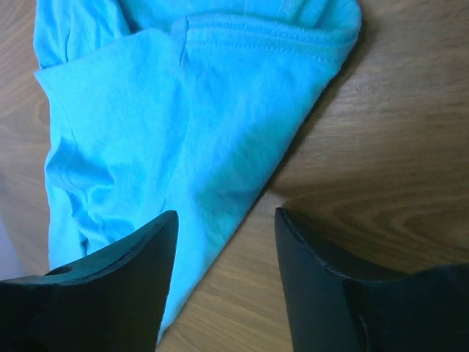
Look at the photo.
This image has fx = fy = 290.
### How long is a straight line from the fingertips to the cloth @ [181, 99]?
6.9cm in a straight line.

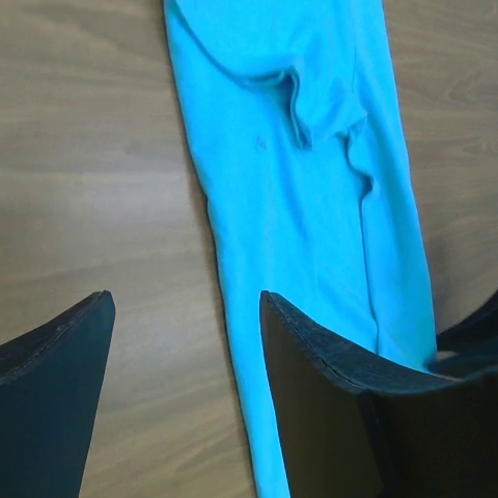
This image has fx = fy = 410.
### How long is a straight line from the fingertips to the cloth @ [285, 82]?
22.0cm in a straight line.

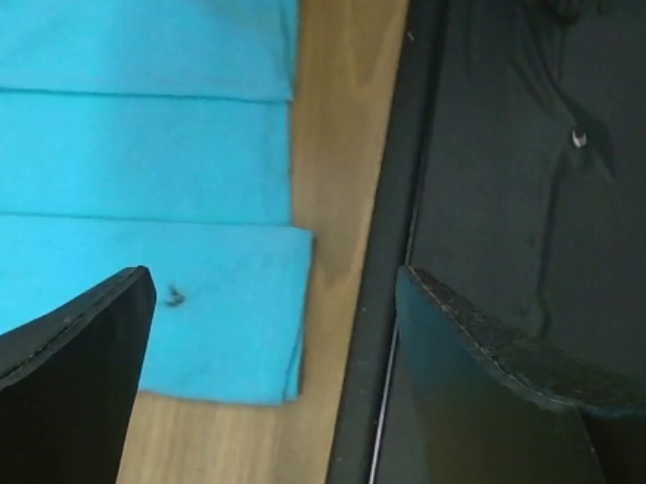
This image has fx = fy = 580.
### How long is a straight line from the fingertips to the cloth @ [53, 117]?
22.9cm in a straight line.

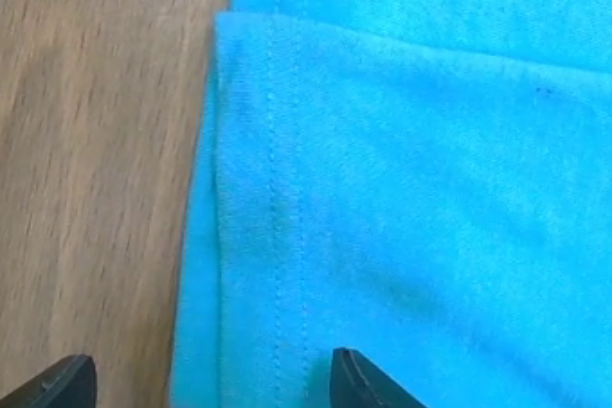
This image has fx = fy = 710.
### How long is a straight line from the fingertips to the cloth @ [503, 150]?
8.0cm in a straight line.

